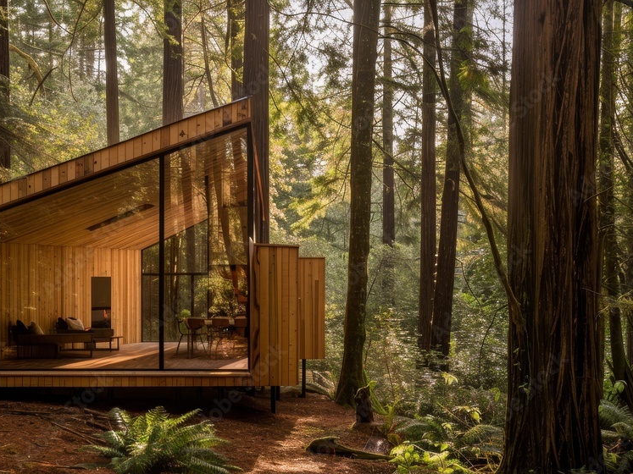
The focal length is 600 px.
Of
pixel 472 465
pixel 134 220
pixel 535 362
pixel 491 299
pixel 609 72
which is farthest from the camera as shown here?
pixel 491 299

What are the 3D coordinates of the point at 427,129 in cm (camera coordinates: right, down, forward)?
(270, -264, 1476)

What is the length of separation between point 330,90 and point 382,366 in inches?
275

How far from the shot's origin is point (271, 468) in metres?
5.99

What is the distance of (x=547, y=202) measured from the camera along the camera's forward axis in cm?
466

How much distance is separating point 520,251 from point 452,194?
9.23 metres

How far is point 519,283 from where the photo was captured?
4.86 meters

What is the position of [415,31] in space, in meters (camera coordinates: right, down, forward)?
(2.52, -5.25, 15.42)

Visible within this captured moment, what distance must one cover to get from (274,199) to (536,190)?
72.3ft

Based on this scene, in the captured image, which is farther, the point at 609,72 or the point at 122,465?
the point at 609,72

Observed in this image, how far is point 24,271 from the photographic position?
30.9ft

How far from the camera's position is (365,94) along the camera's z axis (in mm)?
10917

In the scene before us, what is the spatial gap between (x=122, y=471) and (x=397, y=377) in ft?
24.6

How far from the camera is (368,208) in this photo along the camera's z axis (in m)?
10.8

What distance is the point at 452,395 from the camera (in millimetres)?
9637

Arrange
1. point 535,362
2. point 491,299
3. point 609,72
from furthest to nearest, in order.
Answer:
point 491,299 > point 609,72 > point 535,362

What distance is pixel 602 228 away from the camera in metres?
5.91

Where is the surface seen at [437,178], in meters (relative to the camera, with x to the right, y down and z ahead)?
(3.41, -1.66, 17.10)

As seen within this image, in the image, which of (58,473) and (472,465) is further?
(472,465)

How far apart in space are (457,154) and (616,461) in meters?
8.45

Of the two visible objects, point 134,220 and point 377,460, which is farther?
point 134,220

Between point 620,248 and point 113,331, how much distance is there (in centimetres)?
834

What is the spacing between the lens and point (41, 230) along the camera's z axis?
30.3 ft
